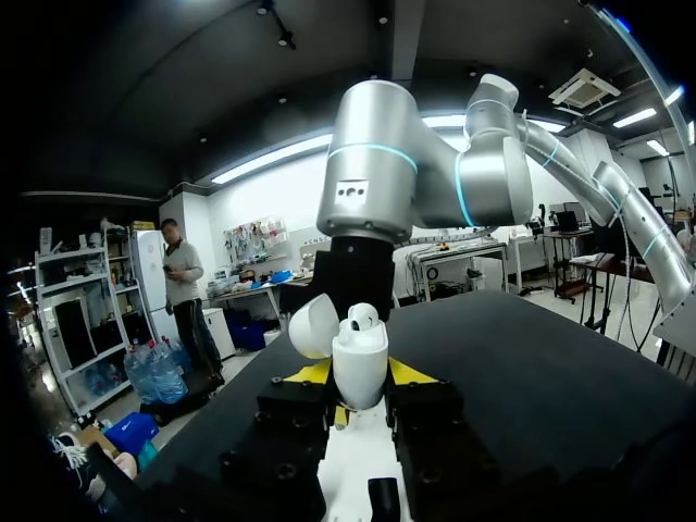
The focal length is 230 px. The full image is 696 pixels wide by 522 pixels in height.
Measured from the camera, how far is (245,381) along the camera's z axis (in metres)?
0.378

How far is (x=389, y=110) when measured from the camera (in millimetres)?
187

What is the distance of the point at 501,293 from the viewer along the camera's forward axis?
593 millimetres

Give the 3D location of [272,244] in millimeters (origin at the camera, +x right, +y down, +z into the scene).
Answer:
(-1362, -442, 3218)

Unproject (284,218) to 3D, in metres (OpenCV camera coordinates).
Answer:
(-1.184, -0.831, 3.212)

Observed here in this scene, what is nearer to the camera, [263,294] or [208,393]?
[208,393]

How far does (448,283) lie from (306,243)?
2.053 metres

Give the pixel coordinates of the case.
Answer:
(359, 368)

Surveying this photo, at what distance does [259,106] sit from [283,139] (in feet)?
2.151

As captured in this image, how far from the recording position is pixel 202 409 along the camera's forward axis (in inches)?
10.77

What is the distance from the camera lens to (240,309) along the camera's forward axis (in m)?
3.127

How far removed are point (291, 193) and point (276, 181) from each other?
14.32 inches

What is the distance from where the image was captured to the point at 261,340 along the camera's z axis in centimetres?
252.1

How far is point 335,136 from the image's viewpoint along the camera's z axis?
208 mm

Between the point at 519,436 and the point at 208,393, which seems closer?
the point at 519,436

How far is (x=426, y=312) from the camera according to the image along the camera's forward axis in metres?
0.596

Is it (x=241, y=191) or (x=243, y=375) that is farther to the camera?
(x=241, y=191)

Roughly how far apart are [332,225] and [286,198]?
3382mm
